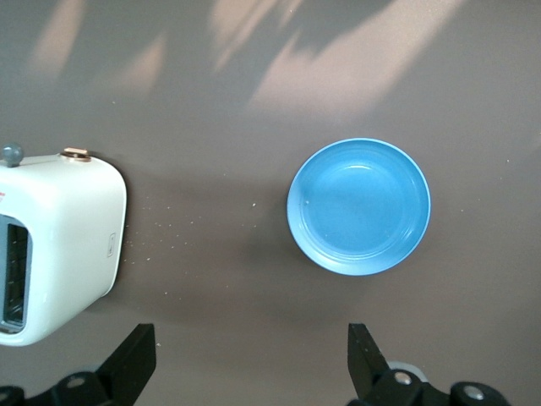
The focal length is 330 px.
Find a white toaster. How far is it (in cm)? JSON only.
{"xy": [62, 200], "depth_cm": 37.2}
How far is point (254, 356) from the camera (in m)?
0.556
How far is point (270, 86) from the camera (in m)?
0.463
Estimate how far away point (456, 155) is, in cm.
46.0
